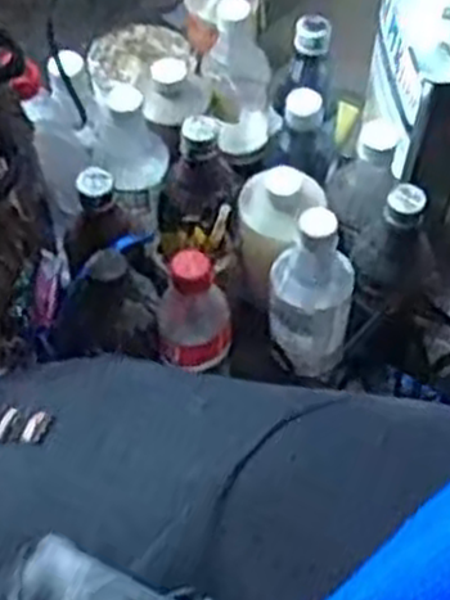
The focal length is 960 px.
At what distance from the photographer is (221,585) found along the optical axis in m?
0.327

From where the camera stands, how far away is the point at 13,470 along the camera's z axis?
35.7 centimetres

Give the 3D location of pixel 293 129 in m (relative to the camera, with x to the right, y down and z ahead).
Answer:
(0.058, -0.143, 0.806)

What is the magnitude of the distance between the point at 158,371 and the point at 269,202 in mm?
424

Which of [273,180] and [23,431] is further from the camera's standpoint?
[273,180]

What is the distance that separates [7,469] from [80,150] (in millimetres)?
528

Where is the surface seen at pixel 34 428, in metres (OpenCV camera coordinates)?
(-0.071, 0.048, 0.356)

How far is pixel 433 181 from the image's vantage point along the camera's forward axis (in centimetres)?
97.7

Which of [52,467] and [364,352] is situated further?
[364,352]

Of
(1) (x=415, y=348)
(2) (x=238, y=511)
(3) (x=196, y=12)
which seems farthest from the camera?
(3) (x=196, y=12)

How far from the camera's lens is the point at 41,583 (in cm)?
29.5

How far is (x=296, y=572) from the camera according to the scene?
0.334 meters

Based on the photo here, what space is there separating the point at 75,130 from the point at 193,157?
12.0 cm

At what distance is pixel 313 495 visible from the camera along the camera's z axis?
348 millimetres

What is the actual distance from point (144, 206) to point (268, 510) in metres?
0.540

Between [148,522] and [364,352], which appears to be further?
[364,352]

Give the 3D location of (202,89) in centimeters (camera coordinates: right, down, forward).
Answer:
(-2.1, -19.6, 89.8)

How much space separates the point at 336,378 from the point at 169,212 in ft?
0.693

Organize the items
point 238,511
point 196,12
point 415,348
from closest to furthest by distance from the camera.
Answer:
point 238,511, point 415,348, point 196,12

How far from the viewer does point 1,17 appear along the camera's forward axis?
3.697ft

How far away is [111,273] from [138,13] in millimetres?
564

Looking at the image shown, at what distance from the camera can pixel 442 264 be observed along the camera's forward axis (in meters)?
1.011

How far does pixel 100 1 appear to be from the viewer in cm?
117.7
